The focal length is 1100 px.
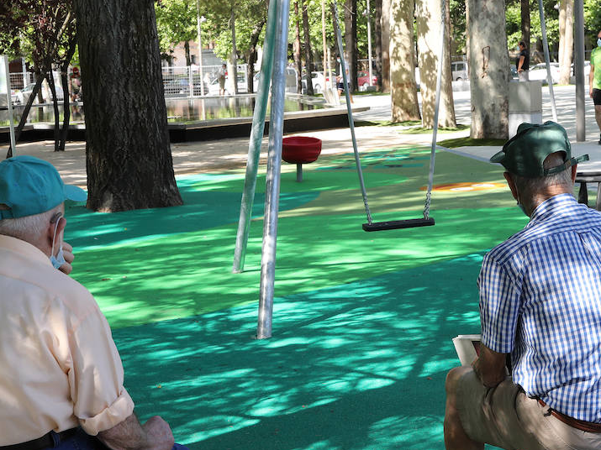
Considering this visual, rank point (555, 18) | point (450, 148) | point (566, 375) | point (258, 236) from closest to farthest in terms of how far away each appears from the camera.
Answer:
point (566, 375), point (258, 236), point (450, 148), point (555, 18)

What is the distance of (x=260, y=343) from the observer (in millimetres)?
6991

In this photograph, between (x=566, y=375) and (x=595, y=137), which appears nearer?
(x=566, y=375)

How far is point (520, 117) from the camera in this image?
62.1 feet

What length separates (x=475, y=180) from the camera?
15.1 metres

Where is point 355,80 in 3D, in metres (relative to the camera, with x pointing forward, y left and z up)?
(62.09, -3.07, 8.08)

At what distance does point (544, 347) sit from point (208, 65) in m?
57.2

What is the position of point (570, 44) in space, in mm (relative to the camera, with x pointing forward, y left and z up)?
(52076, -12728, 8495)

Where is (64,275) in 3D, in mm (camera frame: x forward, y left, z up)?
(3067, 650, -141)

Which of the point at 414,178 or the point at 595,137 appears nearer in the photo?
the point at 414,178

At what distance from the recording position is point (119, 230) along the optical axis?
40.5 feet

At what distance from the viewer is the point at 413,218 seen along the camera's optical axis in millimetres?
10630

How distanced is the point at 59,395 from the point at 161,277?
652cm

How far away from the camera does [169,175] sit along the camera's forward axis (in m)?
14.2

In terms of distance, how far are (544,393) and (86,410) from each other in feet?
4.33

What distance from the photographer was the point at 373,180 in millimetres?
15856

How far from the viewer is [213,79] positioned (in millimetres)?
59614

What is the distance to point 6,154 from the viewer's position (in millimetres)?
24211

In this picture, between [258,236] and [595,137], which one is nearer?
[258,236]

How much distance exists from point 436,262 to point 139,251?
122 inches

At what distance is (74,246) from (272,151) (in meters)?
4.33

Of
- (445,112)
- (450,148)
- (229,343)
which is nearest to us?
(229,343)

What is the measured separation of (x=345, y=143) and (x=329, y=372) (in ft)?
57.6
